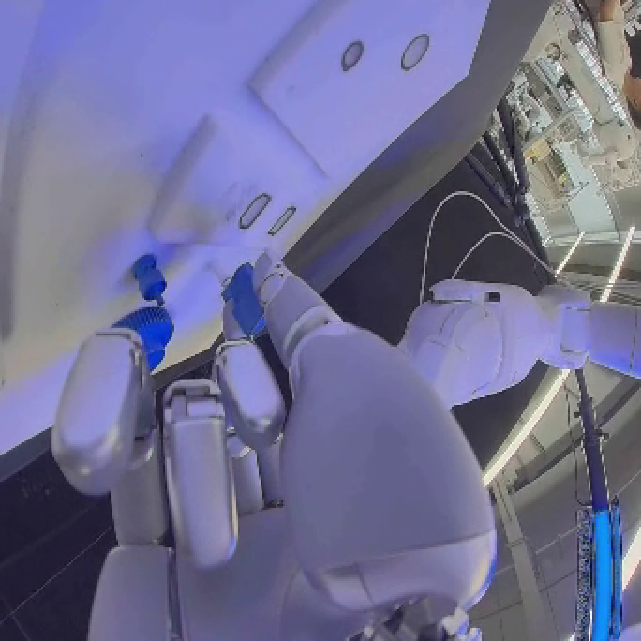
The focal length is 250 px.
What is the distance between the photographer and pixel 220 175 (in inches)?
4.17

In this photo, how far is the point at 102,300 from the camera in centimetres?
10.2

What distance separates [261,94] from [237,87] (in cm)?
1.0

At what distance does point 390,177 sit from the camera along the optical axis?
294 millimetres

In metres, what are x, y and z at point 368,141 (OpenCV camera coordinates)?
(0.037, -0.111, 0.178)

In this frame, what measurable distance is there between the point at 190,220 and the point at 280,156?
5.5 centimetres

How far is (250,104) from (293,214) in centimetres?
10.3

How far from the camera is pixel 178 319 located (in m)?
0.195

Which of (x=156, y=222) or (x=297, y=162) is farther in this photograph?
(x=297, y=162)

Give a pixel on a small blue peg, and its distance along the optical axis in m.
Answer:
[149,274], 0.111 m

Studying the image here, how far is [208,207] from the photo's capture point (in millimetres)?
115

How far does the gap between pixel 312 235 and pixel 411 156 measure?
0.473ft

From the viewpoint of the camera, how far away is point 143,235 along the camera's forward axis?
9.9 cm

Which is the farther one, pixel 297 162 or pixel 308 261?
pixel 308 261

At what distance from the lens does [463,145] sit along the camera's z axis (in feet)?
1.360

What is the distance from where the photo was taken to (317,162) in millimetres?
154

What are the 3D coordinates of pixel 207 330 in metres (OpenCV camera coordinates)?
(-0.128, 0.008, 0.269)

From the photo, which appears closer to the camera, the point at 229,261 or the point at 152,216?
the point at 152,216
